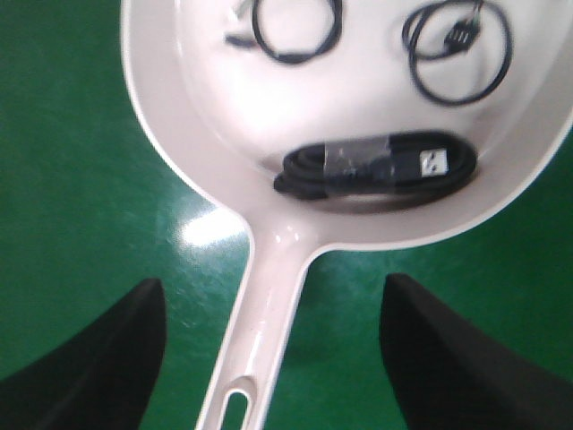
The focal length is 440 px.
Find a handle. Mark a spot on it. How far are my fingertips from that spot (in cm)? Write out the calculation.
Where the fingertips would meet: at (275, 305), depth ≈ 12.0 cm
Handle: at (249, 358), depth ≈ 21.9 cm
Ahead = object depth − fingertip depth = 21.9 − 12.0 = 9.9 cm
Right of the fingertips ≈ -1.3 cm
Down from the fingertips ≈ 5.1 cm
Total distance = √(ahead² + right² + down²) = √(9.9² + (-1.3)² + 5.1²) = 11.2 cm
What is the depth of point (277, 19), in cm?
26.2
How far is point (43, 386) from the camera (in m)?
0.069
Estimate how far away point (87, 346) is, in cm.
8.3
